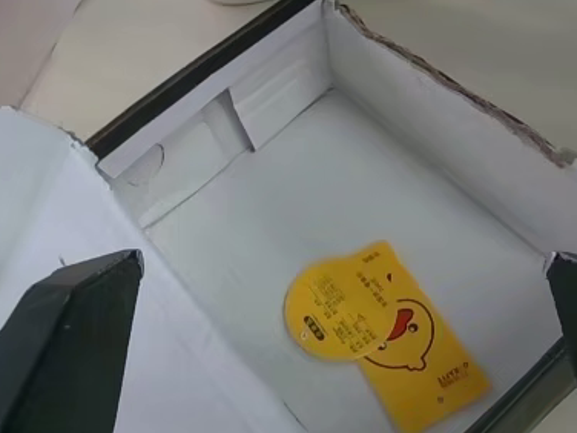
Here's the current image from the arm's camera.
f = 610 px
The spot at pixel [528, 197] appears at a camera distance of 232 mm.
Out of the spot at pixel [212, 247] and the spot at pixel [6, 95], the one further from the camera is the spot at pixel [6, 95].
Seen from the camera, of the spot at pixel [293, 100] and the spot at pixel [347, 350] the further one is the spot at pixel [293, 100].
